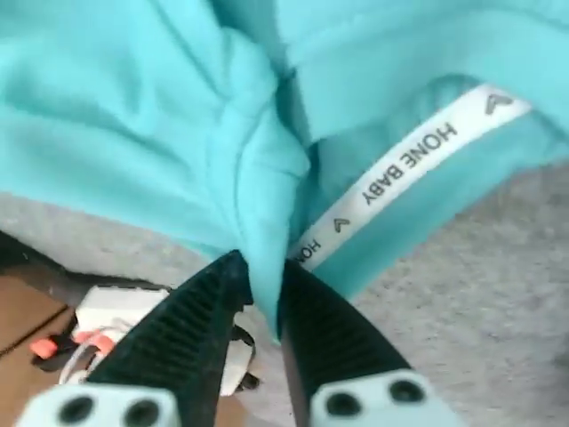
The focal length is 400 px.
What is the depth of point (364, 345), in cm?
9.1
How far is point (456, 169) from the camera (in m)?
0.110
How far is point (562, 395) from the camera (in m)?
0.198
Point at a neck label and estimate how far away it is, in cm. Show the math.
Location: (400, 170)
Edge pixels: (290, 252), (507, 94)
Apparent span = sqrt((507 - 290)^2 + (252 - 94)^2) = 268 px
Physical span ≈ 7.5 cm
Distance from the camera = focal length * physical span / apparent span = 400 * 7.5 / 268 = 11.2 cm
